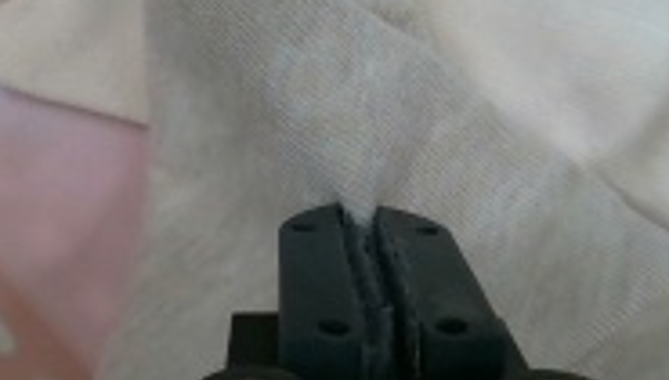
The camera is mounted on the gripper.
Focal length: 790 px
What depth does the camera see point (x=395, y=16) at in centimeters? 11.7 centimeters
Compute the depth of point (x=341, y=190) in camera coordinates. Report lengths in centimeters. 10.2 centimeters
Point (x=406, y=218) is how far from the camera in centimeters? 10.0 centimeters
